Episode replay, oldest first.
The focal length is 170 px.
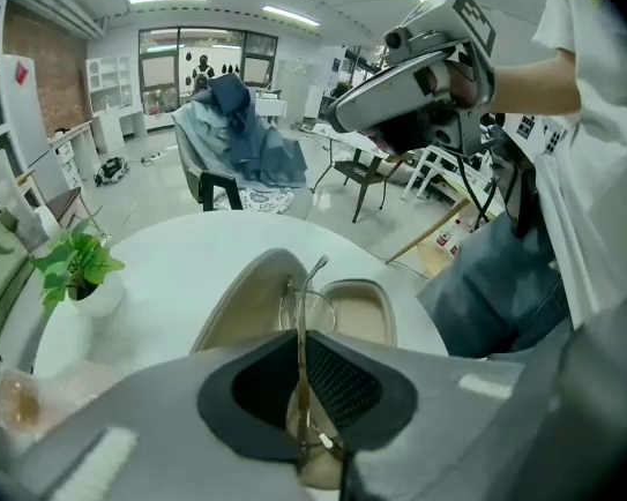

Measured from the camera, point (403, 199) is 2.09 m away.
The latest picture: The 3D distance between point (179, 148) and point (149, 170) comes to 1.90 m.
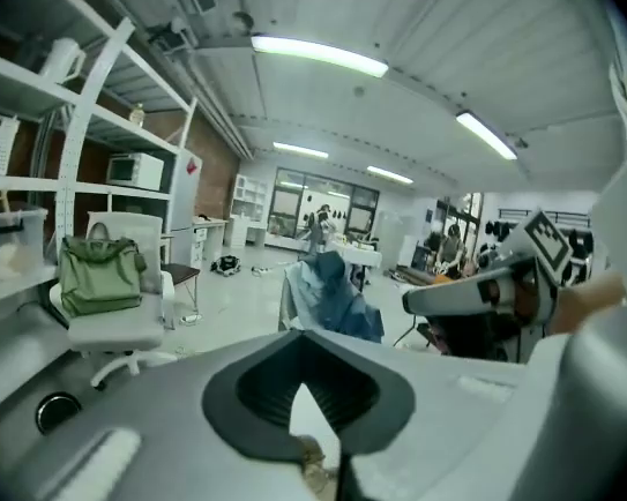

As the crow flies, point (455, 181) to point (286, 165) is 4.43 m.
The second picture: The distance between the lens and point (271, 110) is 2.52 m.
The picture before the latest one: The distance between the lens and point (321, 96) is 3.97 m.
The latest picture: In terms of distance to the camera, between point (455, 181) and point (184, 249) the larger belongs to point (455, 181).
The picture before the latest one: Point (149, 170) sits 1.42 m from the camera.
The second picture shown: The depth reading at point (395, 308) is 2.49 m.
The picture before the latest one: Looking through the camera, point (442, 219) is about 0.83 m away.
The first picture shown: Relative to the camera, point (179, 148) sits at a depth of 0.41 m.
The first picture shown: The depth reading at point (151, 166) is 1.48 m.
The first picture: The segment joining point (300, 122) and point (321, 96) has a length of 1.04 m.
